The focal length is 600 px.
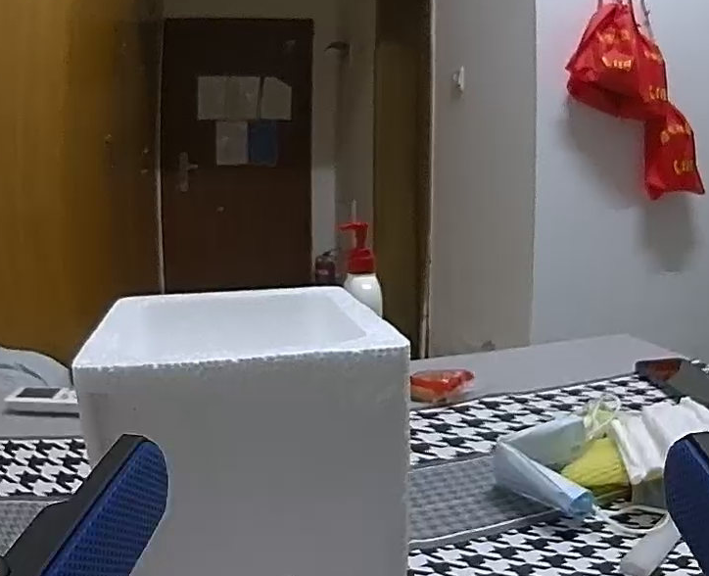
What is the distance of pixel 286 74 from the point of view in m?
3.947

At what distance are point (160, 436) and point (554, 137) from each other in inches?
61.13

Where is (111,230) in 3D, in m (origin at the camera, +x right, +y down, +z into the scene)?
(-0.915, -0.205, 2.126)

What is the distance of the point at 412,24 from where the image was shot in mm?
2635

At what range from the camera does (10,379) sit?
1.311 meters

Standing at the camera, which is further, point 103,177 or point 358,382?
point 103,177

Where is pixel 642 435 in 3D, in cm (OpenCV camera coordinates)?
(22.8, 12.1, 43.5)

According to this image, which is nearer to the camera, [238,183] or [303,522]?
[303,522]

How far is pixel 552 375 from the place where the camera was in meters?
0.723

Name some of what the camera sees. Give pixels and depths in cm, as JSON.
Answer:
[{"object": "white foam box", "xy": [254, 443], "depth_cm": 30.3}]

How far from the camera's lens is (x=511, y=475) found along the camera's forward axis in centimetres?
43.2

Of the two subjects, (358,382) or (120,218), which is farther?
(120,218)

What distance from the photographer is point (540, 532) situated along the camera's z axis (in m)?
0.393

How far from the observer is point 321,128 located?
4.077 meters

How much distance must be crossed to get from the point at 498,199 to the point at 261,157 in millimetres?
2511

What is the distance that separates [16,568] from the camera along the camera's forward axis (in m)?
0.074

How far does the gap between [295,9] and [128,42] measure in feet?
6.061

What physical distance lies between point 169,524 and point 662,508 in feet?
1.135
